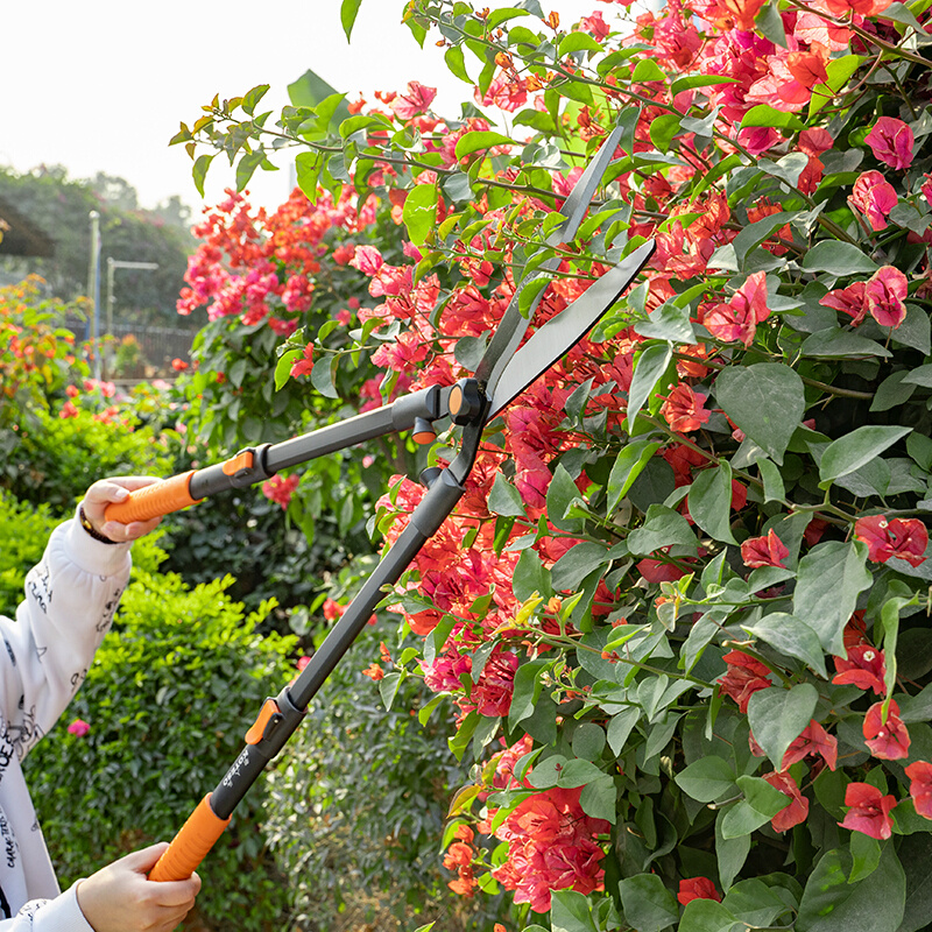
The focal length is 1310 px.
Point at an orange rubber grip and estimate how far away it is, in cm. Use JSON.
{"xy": [154, 500], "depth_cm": 151.4}
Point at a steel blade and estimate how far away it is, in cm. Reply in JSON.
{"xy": [557, 235], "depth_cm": 107.5}
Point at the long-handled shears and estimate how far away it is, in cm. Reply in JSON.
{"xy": [426, 519], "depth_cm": 109.9}
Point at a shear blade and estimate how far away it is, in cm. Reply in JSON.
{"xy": [565, 329], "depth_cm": 102.8}
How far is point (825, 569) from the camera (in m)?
0.891
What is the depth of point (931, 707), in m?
0.886
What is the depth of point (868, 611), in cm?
92.0
